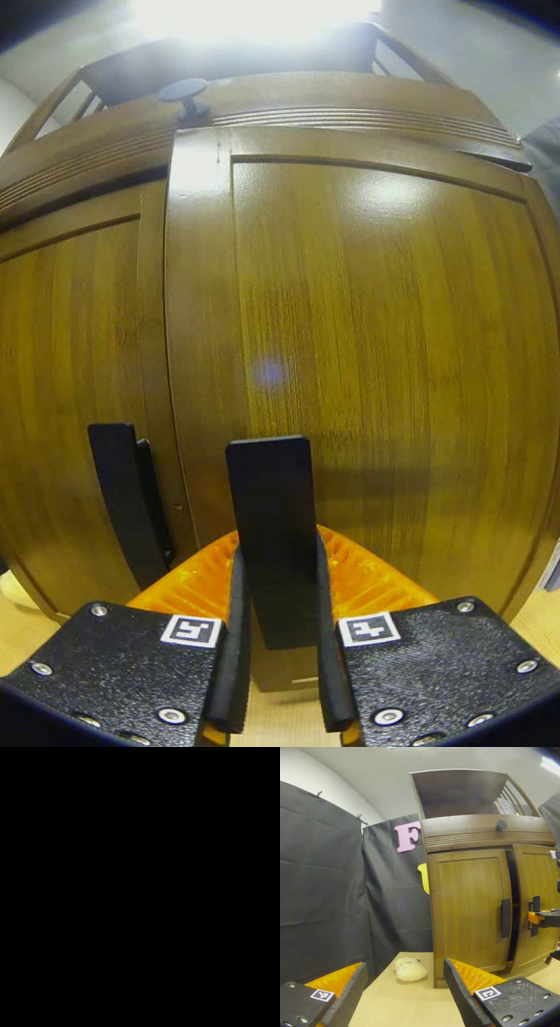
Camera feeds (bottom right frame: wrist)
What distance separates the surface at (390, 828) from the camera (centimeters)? Roughly 144.9 centimeters from the viewpoint.
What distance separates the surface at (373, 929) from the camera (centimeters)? Roughly 131.9 centimeters from the viewpoint.
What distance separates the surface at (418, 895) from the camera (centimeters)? Roughly 132.5 centimeters from the viewpoint.
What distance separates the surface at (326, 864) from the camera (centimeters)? Roughly 98.1 centimeters from the viewpoint.
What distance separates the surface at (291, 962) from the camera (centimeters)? Roughly 52.1 centimeters from the viewpoint.
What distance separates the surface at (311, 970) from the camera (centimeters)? Roughly 63.4 centimeters from the viewpoint.
